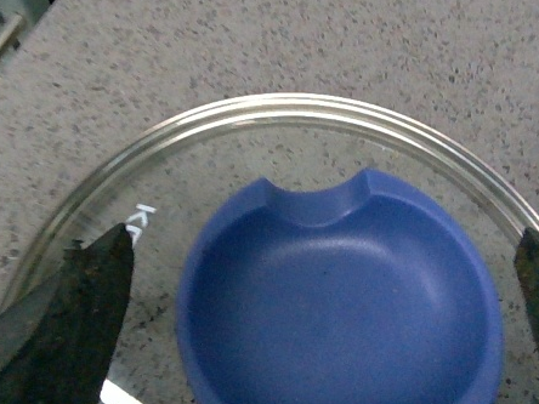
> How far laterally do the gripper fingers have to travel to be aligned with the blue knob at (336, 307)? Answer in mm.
right: 2 mm
